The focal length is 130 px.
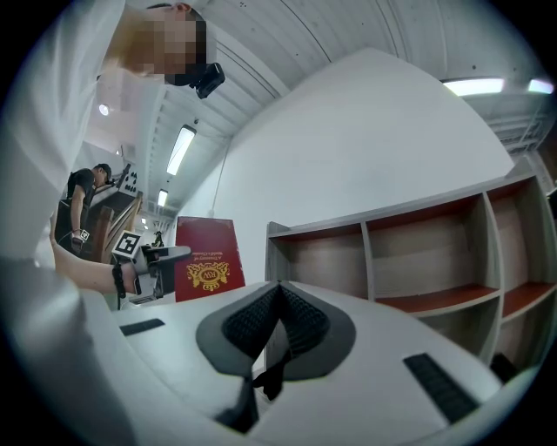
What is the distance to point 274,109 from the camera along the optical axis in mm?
1131

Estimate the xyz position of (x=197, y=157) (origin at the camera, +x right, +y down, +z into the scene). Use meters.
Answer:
(-1.669, -1.304, 2.277)

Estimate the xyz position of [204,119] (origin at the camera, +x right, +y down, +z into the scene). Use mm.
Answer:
(-1115, -1511, 1514)

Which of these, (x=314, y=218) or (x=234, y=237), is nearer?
(x=234, y=237)

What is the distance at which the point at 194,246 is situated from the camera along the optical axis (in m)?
0.317

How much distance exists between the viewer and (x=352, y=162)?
0.476 metres

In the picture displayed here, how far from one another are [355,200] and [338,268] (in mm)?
250

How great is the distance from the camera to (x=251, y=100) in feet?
4.261

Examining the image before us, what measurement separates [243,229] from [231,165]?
92.6 cm

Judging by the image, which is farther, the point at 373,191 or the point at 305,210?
the point at 305,210

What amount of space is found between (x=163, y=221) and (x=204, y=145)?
5.194 metres

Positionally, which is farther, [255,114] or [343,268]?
[255,114]

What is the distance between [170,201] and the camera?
4.446 m

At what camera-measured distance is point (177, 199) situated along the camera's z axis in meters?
4.263

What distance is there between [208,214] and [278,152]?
1032 millimetres

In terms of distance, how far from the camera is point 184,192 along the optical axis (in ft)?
12.034

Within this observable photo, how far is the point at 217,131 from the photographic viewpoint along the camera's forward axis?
1738 mm

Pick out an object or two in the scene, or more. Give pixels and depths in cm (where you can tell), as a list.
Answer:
- red book (207, 258): 32.3 cm
- shelf (410, 253)
